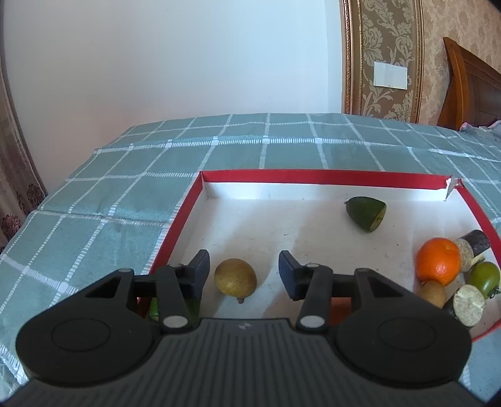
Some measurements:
**Question:** If the robot picked up the small brown fruit at (433, 293) and carried it over to the tray at (260, 177), would it move up or down in the image?
(A) up
(B) down
**Answer:** A

**Question:** Relative to where the tray at (260, 177) is, is the small brown fruit at (433, 293) farther from the lens or closer to it?
(A) closer
(B) farther
**Answer:** A

**Question:** Looking at the picture, would you say the small brown fruit at (433, 293) is left or right of the tray at (260, 177)?
(A) left
(B) right
**Answer:** B

**Question:** The small brown fruit at (433, 293) is where the yellow fruit at (235, 276) has to end up. Which way does it move, left or right?
(A) right
(B) left
**Answer:** A

**Question:** Relative to the camera, is the yellow fruit at (235, 276) closer or farther than the tray at (260, 177)?
(A) farther
(B) closer
**Answer:** B

**Question:** Is the yellow fruit at (235, 276) narrower than 1.9 cm or not?
(A) Yes
(B) No
**Answer:** B

**Question:** In image coordinates, must the tray at (260, 177) move up or down to reach the yellow fruit at (235, 276)?
(A) up
(B) down
**Answer:** B

